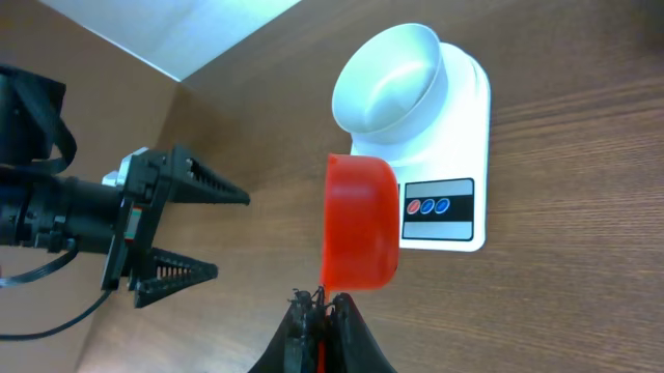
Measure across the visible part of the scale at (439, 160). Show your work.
Physical size ~ 13.9 cm
Edge pixels: (354, 140), (488, 145)
Apparent size = sqrt((488 - 354)**2 + (145 - 140)**2) = 134 px
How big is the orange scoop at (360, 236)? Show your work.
Physical size ~ 4.0 cm
Edge pixels: (358, 290), (365, 156)
Apparent size = sqrt((365 - 358)**2 + (290 - 156)**2) = 134 px
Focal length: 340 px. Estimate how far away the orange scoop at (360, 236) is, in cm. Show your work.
Depth = focal length * physical size / apparent size = 340 * 4.0 / 134 = 10.1 cm
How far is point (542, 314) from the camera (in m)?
0.25
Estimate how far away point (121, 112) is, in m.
0.90
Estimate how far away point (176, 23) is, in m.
0.81
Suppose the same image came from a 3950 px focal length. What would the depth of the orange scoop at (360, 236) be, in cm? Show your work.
Depth = focal length * physical size / apparent size = 3950 * 4.0 / 134 = 117.9 cm
